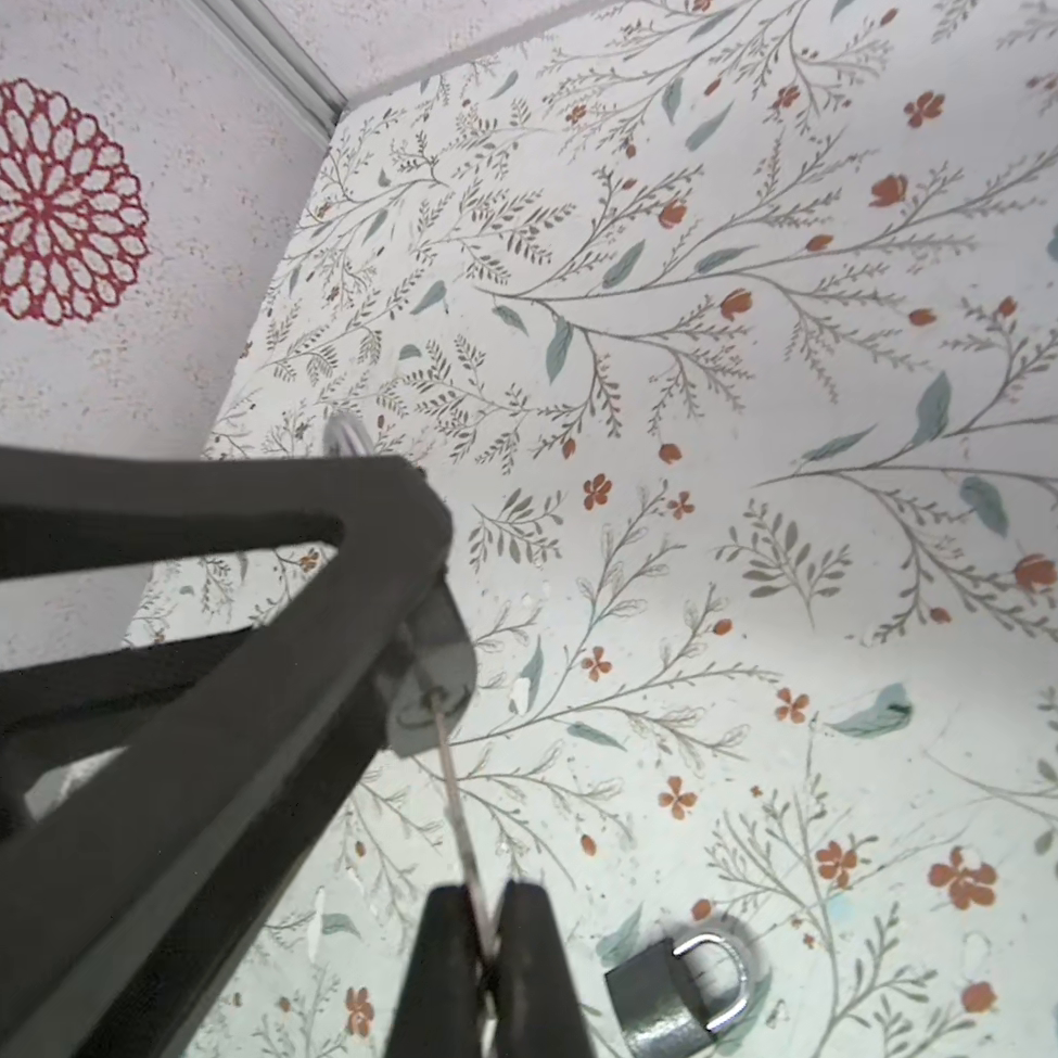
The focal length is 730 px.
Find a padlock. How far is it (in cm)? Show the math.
Position in the image: (658, 1002)
Edge pixels: (620, 1026), (746, 963)
Size in the image = √((746 - 620)² + (1026 - 963)²) = 141 px
Physical size ≈ 4.8 cm
Depth = focal length × physical size / size in the image = 730 × 4.8 / 141 = 24.9 cm
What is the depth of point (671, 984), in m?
0.248
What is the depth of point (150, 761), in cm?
6.5
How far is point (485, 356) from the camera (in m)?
0.439
